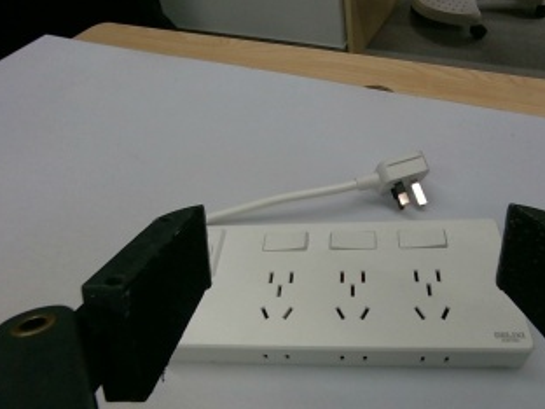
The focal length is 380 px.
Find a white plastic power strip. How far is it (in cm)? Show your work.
Pixel: (350, 292)
Endpoints: (352, 224), (352, 364)
Apparent span = 364 − 224 = 140 px
True span ≈ 8.6 cm
Distance = focal length × true span / apparent span = 380 × 8.6 / 140 = 23.3 cm
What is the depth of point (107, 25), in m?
0.646
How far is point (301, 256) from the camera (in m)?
0.243
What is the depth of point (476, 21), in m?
1.549
